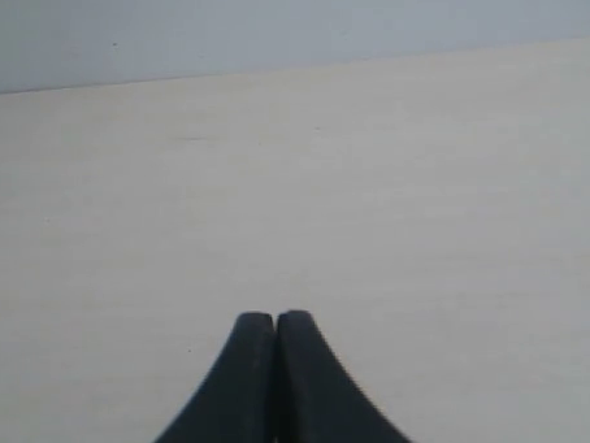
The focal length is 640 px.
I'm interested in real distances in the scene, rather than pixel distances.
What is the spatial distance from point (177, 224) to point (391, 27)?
0.328m

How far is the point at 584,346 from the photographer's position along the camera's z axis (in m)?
0.354

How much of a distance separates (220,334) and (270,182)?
0.518 feet

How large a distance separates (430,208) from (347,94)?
197 millimetres

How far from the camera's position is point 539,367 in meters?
0.345

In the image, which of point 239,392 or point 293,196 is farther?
point 293,196

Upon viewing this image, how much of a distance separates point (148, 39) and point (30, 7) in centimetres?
11.6

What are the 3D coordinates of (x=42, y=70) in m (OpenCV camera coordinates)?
(-0.263, -0.157, 0.650)

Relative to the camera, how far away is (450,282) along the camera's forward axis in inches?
15.68

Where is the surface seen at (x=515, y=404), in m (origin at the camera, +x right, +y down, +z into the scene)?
(0.107, 0.089, 0.328)

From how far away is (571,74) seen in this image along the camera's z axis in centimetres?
61.8

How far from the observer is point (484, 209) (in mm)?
454

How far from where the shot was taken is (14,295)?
16.01 inches

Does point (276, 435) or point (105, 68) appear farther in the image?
point (105, 68)

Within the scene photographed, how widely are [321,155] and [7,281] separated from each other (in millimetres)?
254

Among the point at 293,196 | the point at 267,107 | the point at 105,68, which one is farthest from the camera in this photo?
the point at 105,68

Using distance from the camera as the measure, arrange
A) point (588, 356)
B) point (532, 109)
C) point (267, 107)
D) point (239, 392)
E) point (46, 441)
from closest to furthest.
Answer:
point (239, 392), point (46, 441), point (588, 356), point (532, 109), point (267, 107)

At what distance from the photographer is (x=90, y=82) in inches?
26.06

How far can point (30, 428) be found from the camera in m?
0.328

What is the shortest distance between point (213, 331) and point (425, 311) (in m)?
0.123

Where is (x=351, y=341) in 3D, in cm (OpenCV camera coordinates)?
(3.1, 6.6, 36.4)

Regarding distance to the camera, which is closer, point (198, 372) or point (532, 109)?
point (198, 372)

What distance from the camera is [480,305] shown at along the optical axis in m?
0.381
